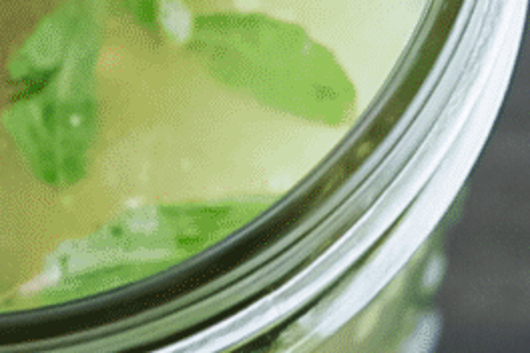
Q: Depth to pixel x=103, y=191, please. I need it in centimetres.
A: 28.2 cm
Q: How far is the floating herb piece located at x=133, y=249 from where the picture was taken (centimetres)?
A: 27.3 cm
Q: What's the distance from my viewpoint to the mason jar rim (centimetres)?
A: 25.6 cm
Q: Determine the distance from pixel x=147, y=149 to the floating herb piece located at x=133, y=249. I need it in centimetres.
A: 1.2 cm
